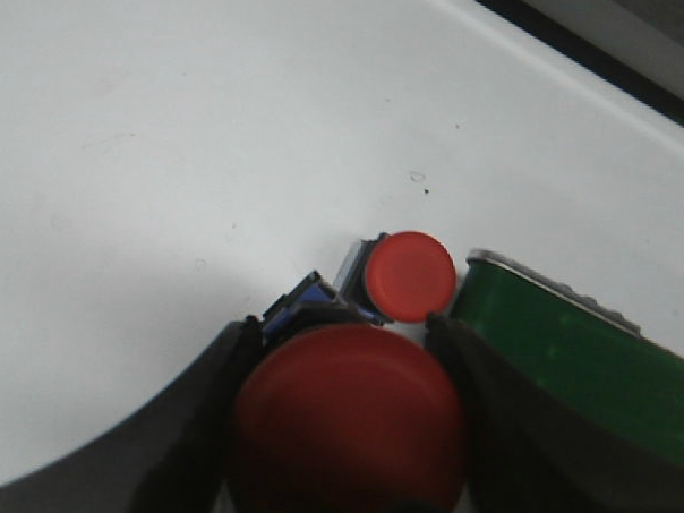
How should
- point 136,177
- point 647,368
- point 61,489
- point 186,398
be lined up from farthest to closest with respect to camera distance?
point 136,177, point 647,368, point 186,398, point 61,489

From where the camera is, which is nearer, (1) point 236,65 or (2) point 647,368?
(2) point 647,368

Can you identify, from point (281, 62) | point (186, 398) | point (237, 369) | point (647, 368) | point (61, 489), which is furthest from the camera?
point (281, 62)

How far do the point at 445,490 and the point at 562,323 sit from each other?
6.79 inches

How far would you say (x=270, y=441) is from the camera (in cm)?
9.2

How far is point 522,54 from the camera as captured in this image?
335 mm

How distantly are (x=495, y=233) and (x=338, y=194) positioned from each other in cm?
9.4

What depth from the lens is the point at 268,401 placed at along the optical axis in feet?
0.305

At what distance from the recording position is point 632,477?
6.8 cm

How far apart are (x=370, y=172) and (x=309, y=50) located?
76 mm

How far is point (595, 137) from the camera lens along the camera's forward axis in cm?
34.1

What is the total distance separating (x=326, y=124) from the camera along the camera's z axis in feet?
0.989

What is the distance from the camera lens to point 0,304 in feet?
0.840

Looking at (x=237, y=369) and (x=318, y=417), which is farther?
(x=237, y=369)

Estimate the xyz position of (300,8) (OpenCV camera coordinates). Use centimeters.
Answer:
(-2.3, -13.8, 30.5)

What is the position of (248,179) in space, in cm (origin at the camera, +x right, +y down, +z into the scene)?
(-4.9, -4.0, 28.8)

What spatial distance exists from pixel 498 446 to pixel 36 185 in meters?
0.253

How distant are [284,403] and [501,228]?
0.827ft

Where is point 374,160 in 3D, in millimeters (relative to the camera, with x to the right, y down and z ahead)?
(18, -53, 306)

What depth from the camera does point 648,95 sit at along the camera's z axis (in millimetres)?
354

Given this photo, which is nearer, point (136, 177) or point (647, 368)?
point (647, 368)

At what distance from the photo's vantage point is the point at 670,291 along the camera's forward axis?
1.119 ft

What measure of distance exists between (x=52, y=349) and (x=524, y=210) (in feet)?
0.846
